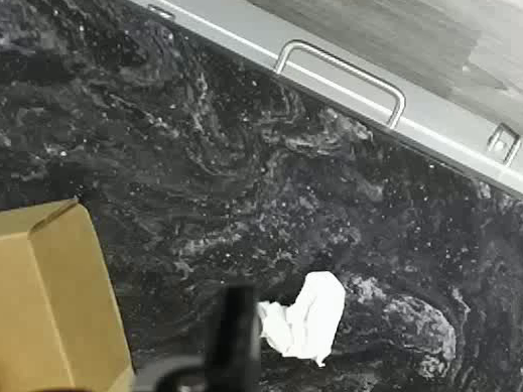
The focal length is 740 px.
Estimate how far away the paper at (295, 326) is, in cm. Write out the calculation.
Actual size ≈ 6.3 cm
Edge pixels: (288, 356), (309, 273)
Apparent size = sqrt((309 - 288)^2 + (356 - 273)^2) = 86 px
Distance = focal length * actual size / apparent size = 740 * 6.3 / 86 = 54.2 cm
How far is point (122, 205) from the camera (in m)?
0.499
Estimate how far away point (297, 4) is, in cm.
132.9
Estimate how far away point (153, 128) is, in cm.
48.3
